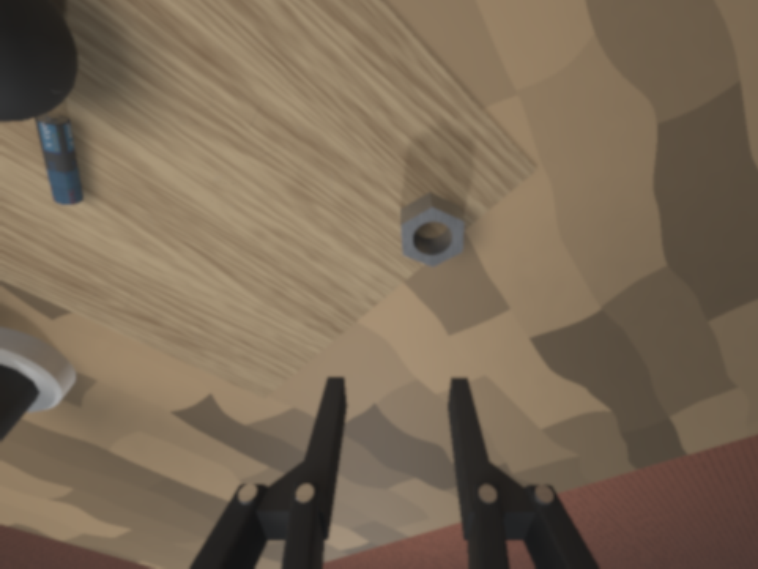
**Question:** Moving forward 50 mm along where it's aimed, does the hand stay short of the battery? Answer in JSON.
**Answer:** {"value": true}

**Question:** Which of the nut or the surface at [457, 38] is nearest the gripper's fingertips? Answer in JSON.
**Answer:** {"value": "nut"}

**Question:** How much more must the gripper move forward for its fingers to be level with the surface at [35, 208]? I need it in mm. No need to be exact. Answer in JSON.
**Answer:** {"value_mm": 133}

